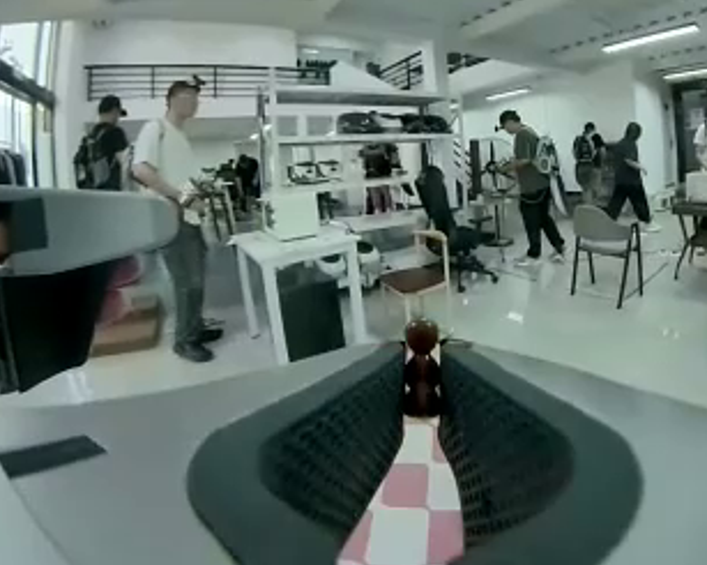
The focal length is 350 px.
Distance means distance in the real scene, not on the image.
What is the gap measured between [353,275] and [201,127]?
609.0 centimetres

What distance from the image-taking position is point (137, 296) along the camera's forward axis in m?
2.87

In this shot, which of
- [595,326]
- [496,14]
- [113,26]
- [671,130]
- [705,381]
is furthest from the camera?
[113,26]

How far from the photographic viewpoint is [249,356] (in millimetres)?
2427

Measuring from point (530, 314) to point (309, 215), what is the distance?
1779mm

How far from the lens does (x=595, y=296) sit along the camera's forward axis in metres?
2.48

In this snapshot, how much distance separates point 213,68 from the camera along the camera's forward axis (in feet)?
20.62

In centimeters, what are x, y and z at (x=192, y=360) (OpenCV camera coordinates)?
(-106.3, 55.1, 238.4)

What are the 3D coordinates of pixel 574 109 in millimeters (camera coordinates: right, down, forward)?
(3232, -2379, 3962)

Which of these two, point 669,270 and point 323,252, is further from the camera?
point 669,270

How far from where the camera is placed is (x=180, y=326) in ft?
7.86

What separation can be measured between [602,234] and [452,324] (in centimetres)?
130.1

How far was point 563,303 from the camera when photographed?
2534mm

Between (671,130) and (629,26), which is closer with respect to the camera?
(629,26)

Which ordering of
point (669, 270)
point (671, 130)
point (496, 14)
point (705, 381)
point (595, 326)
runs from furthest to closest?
point (671, 130) → point (496, 14) → point (669, 270) → point (595, 326) → point (705, 381)

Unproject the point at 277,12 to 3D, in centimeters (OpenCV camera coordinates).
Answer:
(-84.3, -241.9, 262.3)

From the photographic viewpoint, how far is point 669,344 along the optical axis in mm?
1683

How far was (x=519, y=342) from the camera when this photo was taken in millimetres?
2205

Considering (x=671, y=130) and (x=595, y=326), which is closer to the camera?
(x=595, y=326)

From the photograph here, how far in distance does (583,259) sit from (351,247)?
2711 mm

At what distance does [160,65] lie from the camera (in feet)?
19.85

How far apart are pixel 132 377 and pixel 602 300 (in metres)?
3.34

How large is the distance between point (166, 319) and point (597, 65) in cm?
610.5
